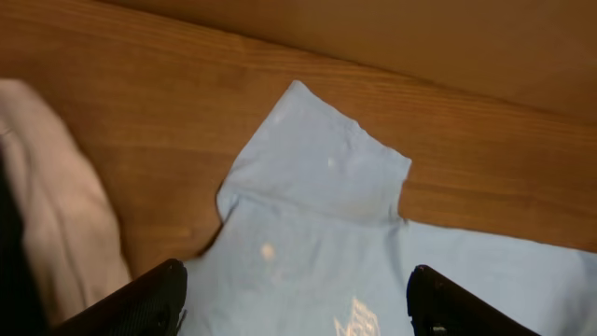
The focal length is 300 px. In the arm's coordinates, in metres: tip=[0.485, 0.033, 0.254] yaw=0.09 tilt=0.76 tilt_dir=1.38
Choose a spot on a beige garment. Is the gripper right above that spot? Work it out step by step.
Beige garment: pixel (71, 239)
Where the gripper would land: (236, 256)
Gap right in the image ≈ -0.142 m
Gap up in the image ≈ 0.014 m
Image right, in the arm's axes = (cos(yaw), sin(yaw)) = (cos(0.09), sin(0.09)) = (0.996, 0.090)
Image up, in the arm's axes = (-sin(yaw), cos(yaw)) = (-0.090, 0.996)
Move = gap right × image right + gap up × image up = -0.142 × (0.996, 0.090) + 0.014 × (-0.090, 0.996) = (-0.143, 0.001) m
Target = tip + move = (0.485, 0.033) + (-0.143, 0.001) = (0.342, 0.034) m
Length of the move = √((-0.143)² + 0.001²) = 0.143 m
Lined up (within 0.02 m)? 0.143 ≥ 0.02, so no
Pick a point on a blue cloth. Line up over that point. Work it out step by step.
Blue cloth: pixel (301, 273)
Where the gripper would land: (236, 256)
Gap right in the image ≈ 0.076 m
Gap up in the image ≈ -0.018 m
Image right, in the arm's axes = (cos(yaw), sin(yaw)) = (cos(0.09), sin(0.09)) = (0.996, 0.090)
Image up, in the arm's axes = (-sin(yaw), cos(yaw)) = (-0.090, 0.996)
Move = gap right × image right + gap up × image up = 0.076 × (0.996, 0.090) + (-0.018) × (-0.090, 0.996) = (0.077, -0.011) m
Target = tip + move = (0.485, 0.033) + (0.077, -0.011) = (0.562, 0.022) m
Length of the move = √(0.077² + (-0.011)²) = 0.078 m
Lined up before the move (within 0.02 m)? 0.078 ≥ 0.02, so no
